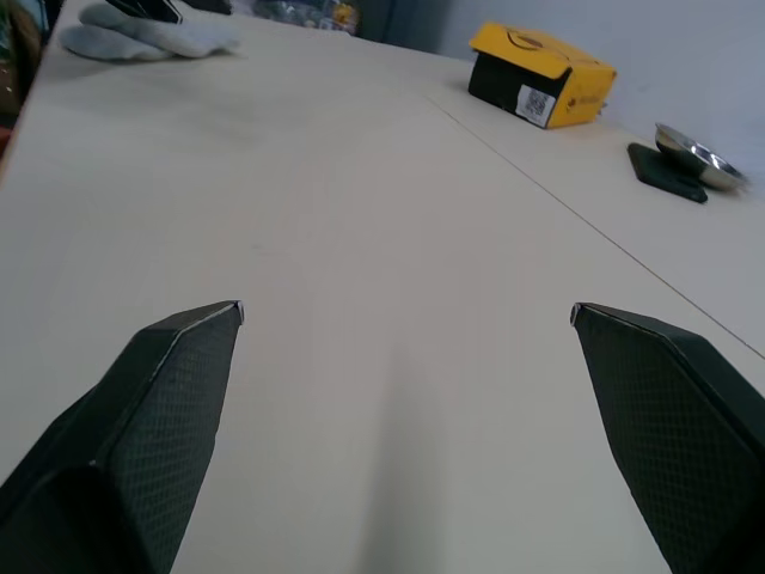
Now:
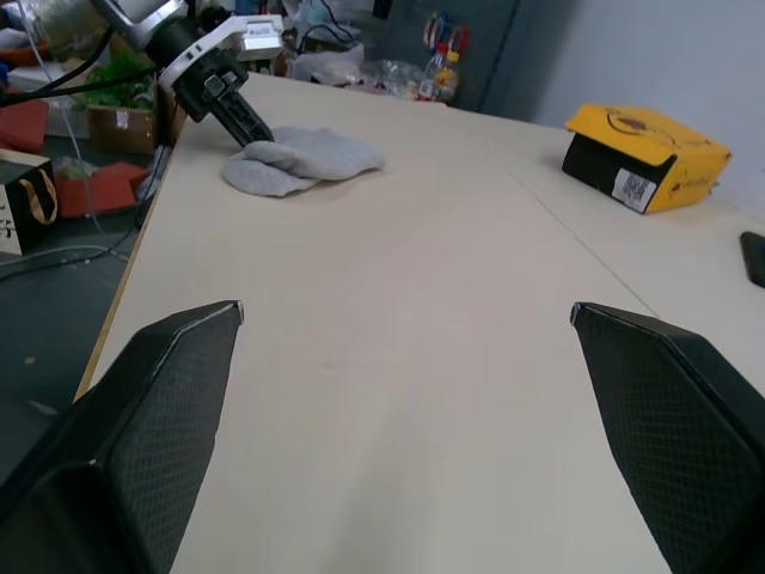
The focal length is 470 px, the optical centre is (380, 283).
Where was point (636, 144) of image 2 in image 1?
[535, 58]
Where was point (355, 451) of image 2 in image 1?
[295, 316]
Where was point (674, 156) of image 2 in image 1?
[570, 68]
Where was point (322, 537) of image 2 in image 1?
[271, 387]
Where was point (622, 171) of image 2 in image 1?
[523, 87]
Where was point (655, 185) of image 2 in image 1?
[554, 99]
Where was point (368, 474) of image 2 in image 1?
[311, 334]
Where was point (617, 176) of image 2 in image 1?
[519, 93]
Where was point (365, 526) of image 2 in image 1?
[314, 376]
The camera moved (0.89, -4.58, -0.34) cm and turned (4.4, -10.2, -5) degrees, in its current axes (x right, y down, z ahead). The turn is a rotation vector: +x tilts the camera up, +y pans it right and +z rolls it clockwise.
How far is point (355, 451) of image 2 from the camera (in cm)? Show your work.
Same point in image 1: (295, 316)
Lens distortion: small
Without the rotation = (295, 316) rotated by (-4.4, 10.2, 5) degrees = (375, 348)
Parallax in y = 348 - 451 = -103 px
Pixels from centre = 348 - 283 = 65 px
Depth = (focal length × move down - pixels from centre × move ahead) / parallax = (470 × (-4.58) - 65 × (-0.34)) / (-103) = (-2152.6 - (-22.1)) / (-103) = -2130.5 / (-103) = 20.7 cm
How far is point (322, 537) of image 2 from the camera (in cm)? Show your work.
Same point in image 1: (271, 387)
Lens distortion: small
Without the rotation = (271, 387) rotated by (-4.4, 10.2, 5) degrees = (345, 416)
Parallax in y = 416 - 537 = -121 px
Pixels from centre = 416 - 283 = 133 px
Depth = (focal length × move down - pixels from centre × move ahead) / parallax = (470 × (-4.58) - 133 × (-0.34)) / (-121) = (-2152.6 - (-45.22)) / (-121) = -2107.38 / (-121) = 17.4 cm
